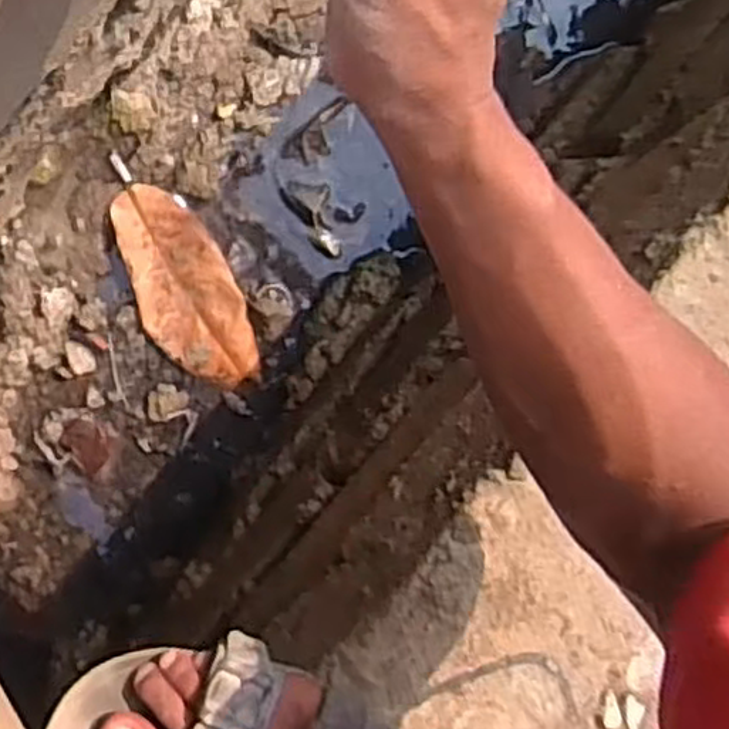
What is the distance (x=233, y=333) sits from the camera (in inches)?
34.65

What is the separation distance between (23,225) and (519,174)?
607mm

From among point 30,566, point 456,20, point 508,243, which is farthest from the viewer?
point 30,566

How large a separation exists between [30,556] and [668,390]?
2.172 ft

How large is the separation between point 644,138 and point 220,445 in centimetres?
44.1

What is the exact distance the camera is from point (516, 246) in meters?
0.357

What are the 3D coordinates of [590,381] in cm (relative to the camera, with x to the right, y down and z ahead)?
(8.0, 0.5, 37.8)

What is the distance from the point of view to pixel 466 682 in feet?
1.850

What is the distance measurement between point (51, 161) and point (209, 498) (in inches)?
13.53

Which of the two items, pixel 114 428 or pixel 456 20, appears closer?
pixel 456 20

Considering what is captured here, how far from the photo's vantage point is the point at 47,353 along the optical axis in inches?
33.13

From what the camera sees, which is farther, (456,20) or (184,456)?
(184,456)

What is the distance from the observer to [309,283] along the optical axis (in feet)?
2.929

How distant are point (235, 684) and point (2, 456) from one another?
448 mm

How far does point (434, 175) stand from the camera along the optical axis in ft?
1.133

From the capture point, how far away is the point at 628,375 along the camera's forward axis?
37.7cm

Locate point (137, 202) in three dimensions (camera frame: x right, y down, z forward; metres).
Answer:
(-0.210, -0.149, 0.845)

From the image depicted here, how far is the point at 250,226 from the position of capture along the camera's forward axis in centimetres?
87.9

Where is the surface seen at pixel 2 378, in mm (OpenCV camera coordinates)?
(-333, 14, 835)

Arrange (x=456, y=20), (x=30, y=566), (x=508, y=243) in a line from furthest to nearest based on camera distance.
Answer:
(x=30, y=566) > (x=508, y=243) > (x=456, y=20)

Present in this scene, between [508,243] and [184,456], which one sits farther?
[184,456]

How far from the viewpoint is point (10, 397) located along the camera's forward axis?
0.847 meters
